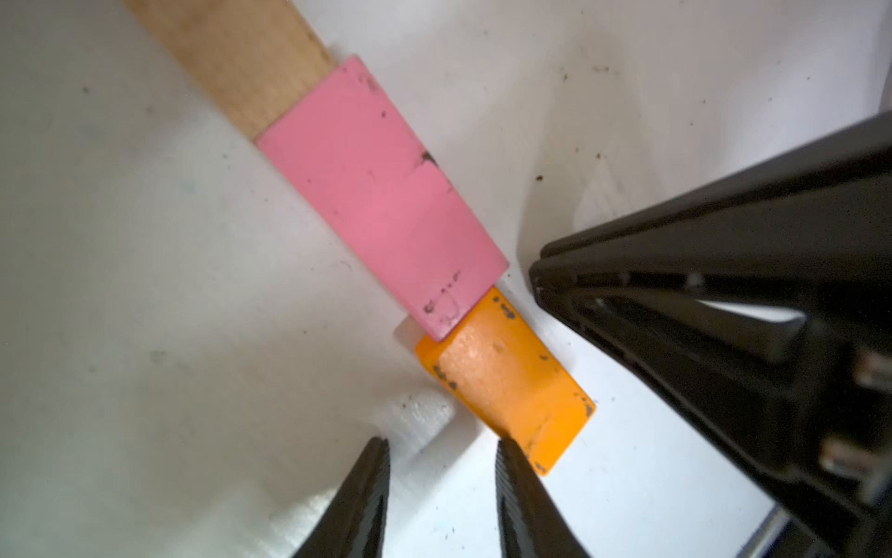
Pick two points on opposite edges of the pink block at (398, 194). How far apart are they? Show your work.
True size ≈ 2.7 cm
Edges: (346, 242), (434, 162)
Apparent size = √((434 − 346)² + (242 − 162)²) = 119 px
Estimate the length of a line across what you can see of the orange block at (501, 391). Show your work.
True size ≈ 2.8 cm
Edges: (475, 414), (549, 351)
Apparent size = √((549 − 475)² + (414 − 351)²) = 97 px
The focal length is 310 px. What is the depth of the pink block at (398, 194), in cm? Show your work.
Distance from the camera = focal length × true size ÷ apparent size = 310 × 2.7 ÷ 119 = 7.0 cm
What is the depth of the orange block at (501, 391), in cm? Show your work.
Distance from the camera = focal length × true size ÷ apparent size = 310 × 2.8 ÷ 97 = 8.9 cm
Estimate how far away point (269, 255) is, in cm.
7.5
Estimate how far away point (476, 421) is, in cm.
10.0
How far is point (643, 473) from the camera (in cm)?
12.8
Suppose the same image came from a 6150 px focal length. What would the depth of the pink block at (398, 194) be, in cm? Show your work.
Distance from the camera = focal length × true size ÷ apparent size = 6150 × 2.7 ÷ 119 = 139.5 cm
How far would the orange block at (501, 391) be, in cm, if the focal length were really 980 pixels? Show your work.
Distance from the camera = focal length × true size ÷ apparent size = 980 × 2.8 ÷ 97 = 28.3 cm
